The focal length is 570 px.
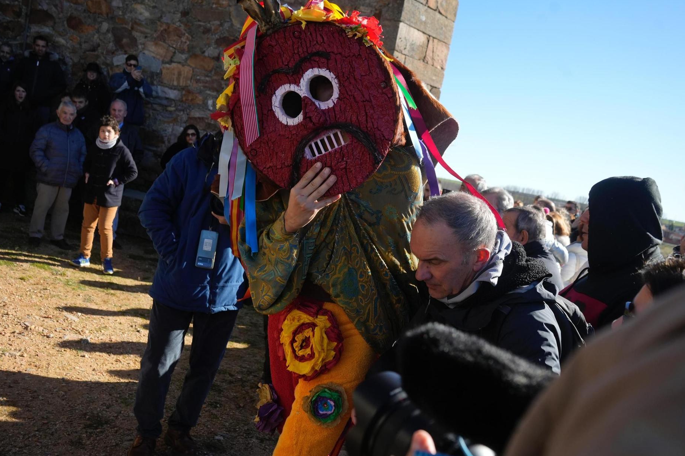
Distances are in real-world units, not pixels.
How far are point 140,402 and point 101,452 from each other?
37 cm

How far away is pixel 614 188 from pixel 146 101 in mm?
6930

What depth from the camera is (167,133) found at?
809 centimetres

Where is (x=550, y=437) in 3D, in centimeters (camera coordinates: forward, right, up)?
(53, 19, -20)

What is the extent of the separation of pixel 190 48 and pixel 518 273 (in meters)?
7.03

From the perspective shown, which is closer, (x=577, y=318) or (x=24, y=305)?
(x=577, y=318)

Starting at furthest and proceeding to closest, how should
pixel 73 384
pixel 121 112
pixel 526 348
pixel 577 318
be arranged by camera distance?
pixel 121 112, pixel 73 384, pixel 577 318, pixel 526 348

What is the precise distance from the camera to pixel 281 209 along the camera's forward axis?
84.6 inches

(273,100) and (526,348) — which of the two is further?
(273,100)

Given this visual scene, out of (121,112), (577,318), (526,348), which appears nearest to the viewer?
(526,348)

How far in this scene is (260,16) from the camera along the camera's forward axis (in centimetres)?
201

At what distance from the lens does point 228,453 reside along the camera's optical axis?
3.19 meters

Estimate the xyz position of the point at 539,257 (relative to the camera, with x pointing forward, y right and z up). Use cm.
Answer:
(285, 98, -15)

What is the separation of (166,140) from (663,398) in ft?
27.1

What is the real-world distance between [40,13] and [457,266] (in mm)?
8194

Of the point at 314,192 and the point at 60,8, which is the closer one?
the point at 314,192

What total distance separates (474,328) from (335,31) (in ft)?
3.59

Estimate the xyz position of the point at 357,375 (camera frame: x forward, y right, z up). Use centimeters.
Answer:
(198, 5, -51)

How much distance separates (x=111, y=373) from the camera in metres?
3.84

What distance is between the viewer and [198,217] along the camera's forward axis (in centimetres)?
295

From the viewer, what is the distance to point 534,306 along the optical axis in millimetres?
1757

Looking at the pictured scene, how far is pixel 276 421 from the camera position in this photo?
7.01 feet

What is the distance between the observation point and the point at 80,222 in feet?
25.7
